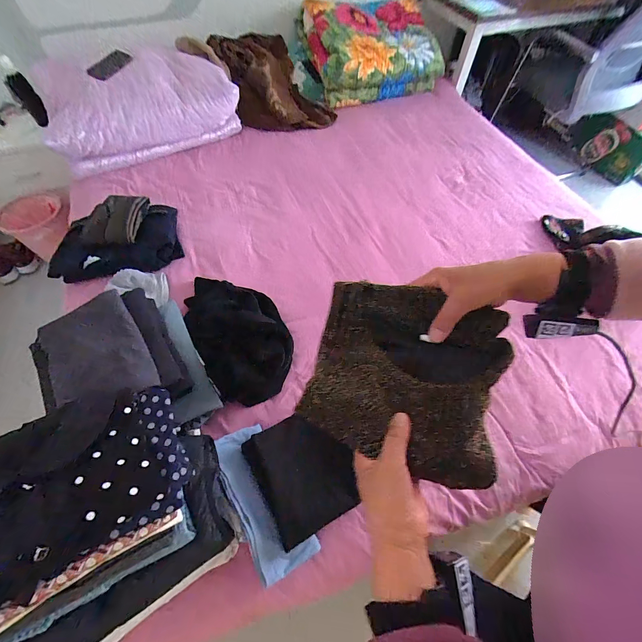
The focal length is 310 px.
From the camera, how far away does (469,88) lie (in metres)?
1.80

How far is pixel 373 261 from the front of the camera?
1.01 metres

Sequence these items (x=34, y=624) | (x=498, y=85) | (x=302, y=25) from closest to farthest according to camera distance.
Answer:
(x=34, y=624) < (x=302, y=25) < (x=498, y=85)

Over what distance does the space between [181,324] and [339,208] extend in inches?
25.49

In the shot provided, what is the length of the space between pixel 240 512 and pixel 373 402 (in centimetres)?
41.3

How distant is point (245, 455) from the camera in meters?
0.63

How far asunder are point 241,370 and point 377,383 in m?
0.40

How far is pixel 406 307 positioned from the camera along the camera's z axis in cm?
37.9

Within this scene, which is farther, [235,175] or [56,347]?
[235,175]

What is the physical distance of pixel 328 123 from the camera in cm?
140.6

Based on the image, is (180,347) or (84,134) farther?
(84,134)

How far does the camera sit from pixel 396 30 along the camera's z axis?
1.39 meters

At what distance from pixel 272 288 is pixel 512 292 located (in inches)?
25.84

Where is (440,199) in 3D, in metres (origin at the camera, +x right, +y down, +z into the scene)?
(0.421, -0.430, 1.098)

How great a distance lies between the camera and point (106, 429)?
425 millimetres

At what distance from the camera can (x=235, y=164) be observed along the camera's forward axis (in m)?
1.20

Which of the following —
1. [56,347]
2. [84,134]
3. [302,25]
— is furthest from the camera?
[302,25]

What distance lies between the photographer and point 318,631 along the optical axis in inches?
42.70

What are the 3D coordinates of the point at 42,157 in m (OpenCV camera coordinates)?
(-1.164, -0.683, 1.296)

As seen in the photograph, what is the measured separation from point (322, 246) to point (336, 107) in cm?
86.2

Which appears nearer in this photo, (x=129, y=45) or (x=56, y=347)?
(x=56, y=347)

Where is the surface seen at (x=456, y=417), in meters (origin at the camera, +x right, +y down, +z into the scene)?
(0.143, 0.101, 0.327)

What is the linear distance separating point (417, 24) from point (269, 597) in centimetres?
213.5
